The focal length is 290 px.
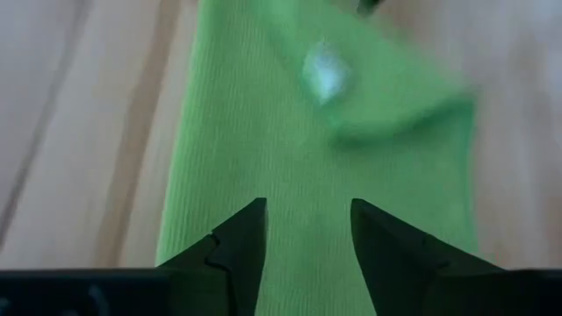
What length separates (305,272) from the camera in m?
0.13

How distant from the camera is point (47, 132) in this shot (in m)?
0.13

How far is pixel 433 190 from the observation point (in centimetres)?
15.9

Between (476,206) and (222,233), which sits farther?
(476,206)

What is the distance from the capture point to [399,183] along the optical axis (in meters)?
0.16

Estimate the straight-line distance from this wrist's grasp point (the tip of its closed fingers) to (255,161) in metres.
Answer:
0.04

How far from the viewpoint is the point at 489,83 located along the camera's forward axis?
0.19m

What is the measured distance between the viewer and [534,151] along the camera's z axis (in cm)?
18.3

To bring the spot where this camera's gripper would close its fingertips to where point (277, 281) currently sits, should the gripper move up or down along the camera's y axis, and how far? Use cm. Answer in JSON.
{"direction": "down", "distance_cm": 3.6}

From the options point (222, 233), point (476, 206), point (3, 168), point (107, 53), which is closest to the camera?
point (222, 233)

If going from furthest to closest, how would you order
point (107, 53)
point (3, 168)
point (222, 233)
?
1. point (107, 53)
2. point (3, 168)
3. point (222, 233)

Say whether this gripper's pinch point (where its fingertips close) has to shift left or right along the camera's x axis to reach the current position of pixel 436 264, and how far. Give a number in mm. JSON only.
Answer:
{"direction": "right", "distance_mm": 22}

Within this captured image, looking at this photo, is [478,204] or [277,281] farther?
[478,204]

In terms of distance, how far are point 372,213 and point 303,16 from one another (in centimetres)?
12.4

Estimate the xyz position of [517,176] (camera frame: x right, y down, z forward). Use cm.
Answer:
(14.6, 1.0, 17.5)

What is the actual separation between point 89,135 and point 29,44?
2.17 inches

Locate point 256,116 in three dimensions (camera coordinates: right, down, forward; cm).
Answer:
(-1.4, -2.3, 14.8)

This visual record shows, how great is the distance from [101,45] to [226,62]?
6.3 cm

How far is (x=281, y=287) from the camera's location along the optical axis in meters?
0.13

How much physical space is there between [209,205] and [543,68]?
0.25 meters

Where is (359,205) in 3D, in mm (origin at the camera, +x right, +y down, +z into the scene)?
(27, 16, 99)

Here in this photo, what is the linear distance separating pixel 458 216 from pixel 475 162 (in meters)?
0.04

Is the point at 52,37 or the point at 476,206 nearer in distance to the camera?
the point at 52,37

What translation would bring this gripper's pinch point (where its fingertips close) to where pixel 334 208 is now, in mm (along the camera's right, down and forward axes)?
(16, 5, 36)

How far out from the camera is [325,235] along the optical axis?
0.14 meters

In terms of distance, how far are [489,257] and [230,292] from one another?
0.16 metres

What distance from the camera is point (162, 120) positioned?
0.14 m
